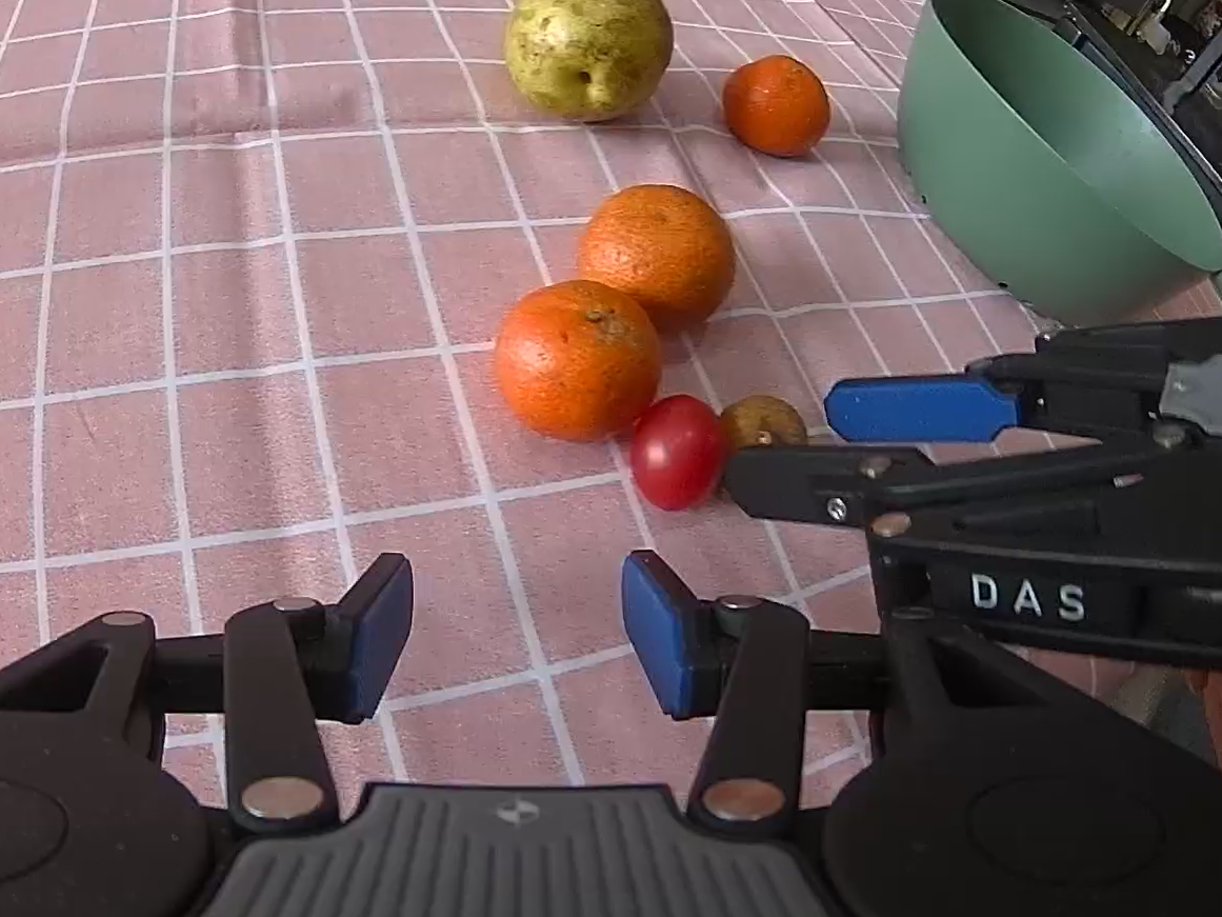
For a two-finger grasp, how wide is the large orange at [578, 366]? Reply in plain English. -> It's about 0.04 m across.
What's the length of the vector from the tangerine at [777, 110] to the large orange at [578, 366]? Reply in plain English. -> About 0.18 m.
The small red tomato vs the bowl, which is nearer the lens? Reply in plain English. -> The small red tomato is closest.
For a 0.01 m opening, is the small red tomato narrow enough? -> No
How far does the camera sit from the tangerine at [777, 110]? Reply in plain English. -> Close to 0.30 m.
